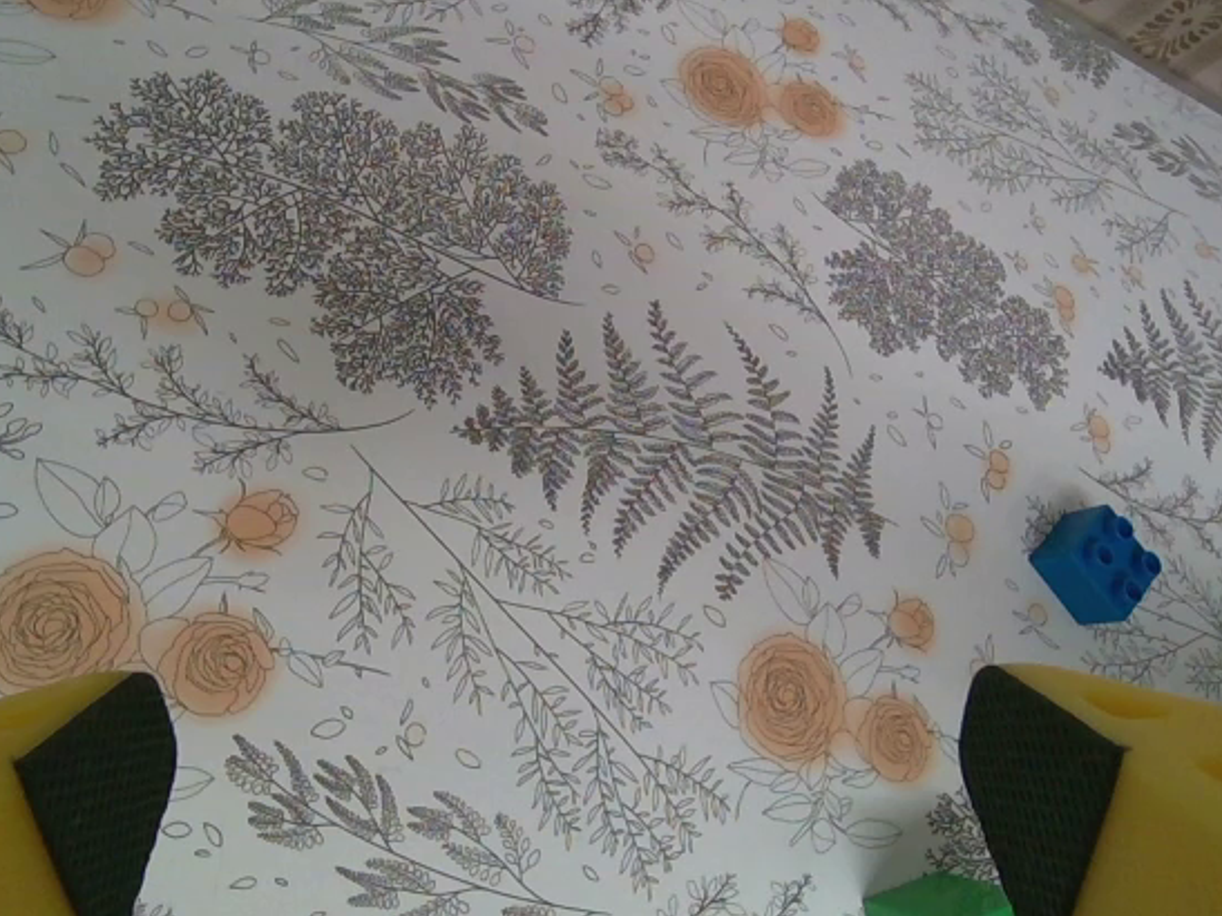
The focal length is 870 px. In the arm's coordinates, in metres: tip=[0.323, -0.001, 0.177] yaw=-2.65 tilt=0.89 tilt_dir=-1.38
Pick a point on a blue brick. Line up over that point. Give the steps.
Blue brick: pixel (1095, 564)
Where the gripper would land: (362, 728)
Error right in the image: about 0.258 m
Error up in the image: about 0.051 m
Image right, in the arm's axes = (cos(yaw), sin(yaw)) = (cos(-2.65), sin(-2.65)) = (-0.882, -0.472)
Image up, in the arm's axes = (-sin(yaw), cos(yaw)) = (0.472, -0.882)
Move = error right * image right + error up * image up = 0.258 * (-0.882, -0.472) + 0.051 * (0.472, -0.882) = (-0.203, -0.167) m
Target = tip + move = (0.323, -0.001) + (-0.203, -0.167) = (0.120, -0.168) m
Length of the move = sqrt((-0.203)^2 + (-0.167)^2) = 0.263 m
Lined up already (within 0.02 m)? 0.263 >= 0.02, so no
